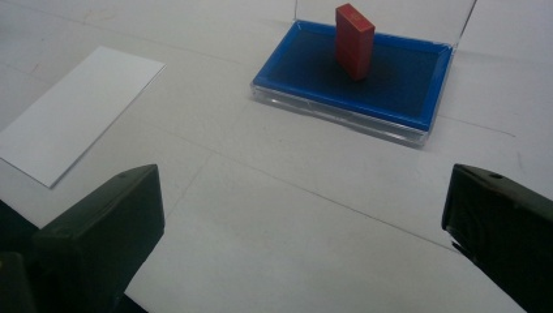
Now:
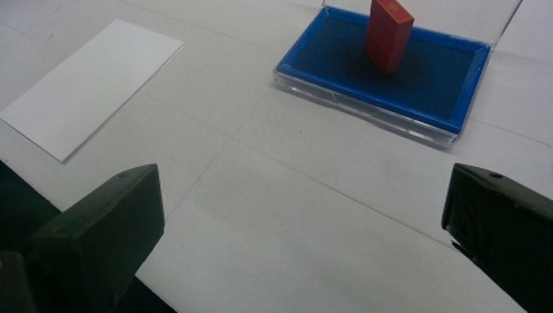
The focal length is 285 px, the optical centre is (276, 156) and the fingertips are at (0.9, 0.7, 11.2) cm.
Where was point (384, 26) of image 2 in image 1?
[349, 35]
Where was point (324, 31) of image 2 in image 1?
[297, 44]
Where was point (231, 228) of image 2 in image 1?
[217, 239]
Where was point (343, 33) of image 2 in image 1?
[315, 44]
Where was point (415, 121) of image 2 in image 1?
[387, 122]
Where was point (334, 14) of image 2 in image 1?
[305, 27]
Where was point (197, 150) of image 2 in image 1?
[181, 166]
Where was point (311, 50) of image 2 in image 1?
[285, 62]
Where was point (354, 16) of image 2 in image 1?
[323, 27]
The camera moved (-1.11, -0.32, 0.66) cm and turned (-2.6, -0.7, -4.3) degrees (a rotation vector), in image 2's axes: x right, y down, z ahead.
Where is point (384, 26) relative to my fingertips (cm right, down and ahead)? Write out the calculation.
Match in image 1: (349, 35)
Lens distortion: small
Without the rotation = (349, 35) rotated by (2.6, 0.7, 4.3) degrees = (364, 25)
Disparity in x = 364 - 384 = -20 px
Pixels from centre = 364 - 276 = 88 px
Depth = (focal length × move right - pixels from centre × move ahead) / disparity = (285 × (-1.11) - 88 × 0.66) / (-20) = (-316.35 - 58.08) / (-20) = -374.43 / (-20) = 18.7 cm
Right of the camera = (x - centre x) × depth / focal length = (384 - 276) × 18.7 / 285 = 7.1 cm
Down from the camera = (y - centre y) × depth / focal length = (26 - 156) × 18.7 / 285 = -8.5 cm
Offset = (right, down, depth) - fingertips = (7.1, -8.5, 18.7) - (0.9, 0.7, 11.2) = (6.2, -9.2, 7.5) cm
Would closing now pinch that exact spot? no
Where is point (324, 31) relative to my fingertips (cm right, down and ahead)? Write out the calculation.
Match in image 1: (297, 44)
Lens distortion: small
Without the rotation = (297, 44) rotated by (2.6, 0.7, 4.3) degrees = (310, 31)
Disparity in x = 310 - 324 = -14 px
Pixels from centre = 310 - 276 = 34 px
Depth = (focal length × move right - pixels from centre × move ahead) / disparity = (285 × (-1.11) - 34 × 0.66) / (-14) = (-316.35 - 22.44) / (-14) = -338.79 / (-14) = 24.2 cm
Right of the camera = (x - centre x) × depth / focal length = (324 - 276) × 24.2 / 285 = 4.1 cm
Down from the camera = (y - centre y) × depth / focal length = (31 - 156) × 24.2 / 285 = -10.6 cm
Offset = (right, down, depth) - fingertips = (4.1, -10.6, 24.2) - (0.9, 0.7, 11.2) = (3.2, -11.3, 13.0) cm
Would closing now pinch that exact spot? no
